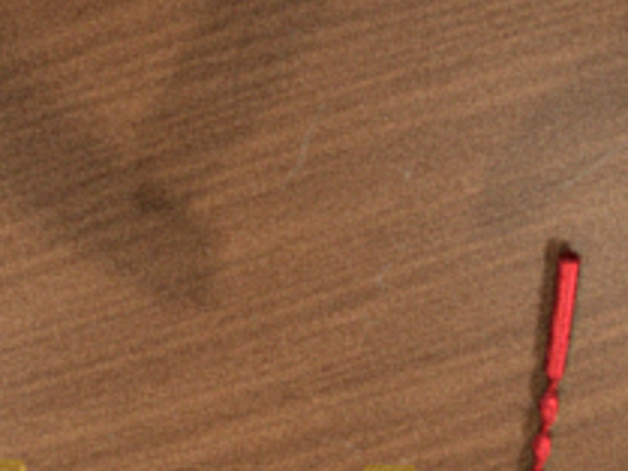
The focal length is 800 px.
Point (x=332, y=448) appears at a camera distance of 20.6 cm.
The Euclidean distance from point (x=112, y=31) to point (x=25, y=244) measures 5.1 cm.
Measured point to point, point (x=602, y=115) and point (x=253, y=217) are 8.0 cm apart.
Measured from the camera, the closer of point (x=112, y=31) and point (x=602, y=115) is point (x=112, y=31).
In this image, the depth of point (x=25, y=244) is roughly 16.5 cm.
The range from the camera to point (x=253, y=217) is 17.0 cm.
